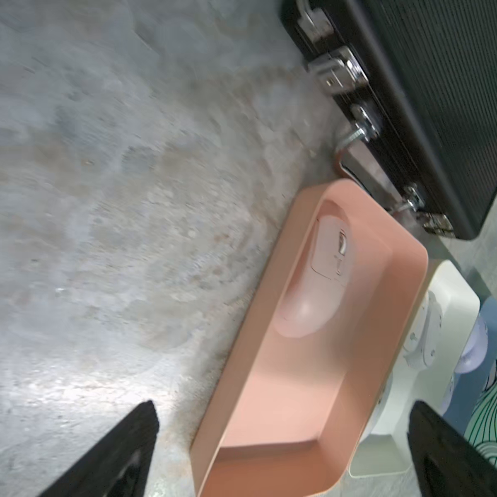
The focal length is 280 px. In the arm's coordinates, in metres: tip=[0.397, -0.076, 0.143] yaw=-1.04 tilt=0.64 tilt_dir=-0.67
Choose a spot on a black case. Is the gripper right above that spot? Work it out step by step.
Black case: pixel (448, 57)
Where the gripper would land: (177, 288)
Offset right in the picture ≈ 0.202 m
Offset up in the picture ≈ 0.158 m
Picture right, in the arm's axes = (cos(yaw), sin(yaw)) = (cos(-1.04), sin(-1.04)) = (0.506, -0.862)
Picture up, in the arm's axes = (-sin(yaw), cos(yaw)) = (0.862, 0.506)
Move = offset right * picture right + offset up * picture up = 0.202 * (0.506, -0.862) + 0.158 * (0.862, 0.506) = (0.238, -0.094) m
New position = tip + move = (0.397, -0.076) + (0.238, -0.094) = (0.635, -0.170) m
Distance to move = sqrt(0.238^2 + (-0.094)^2) = 0.256 m
Lined up (within 0.02 m)? 0.256 >= 0.02, so no
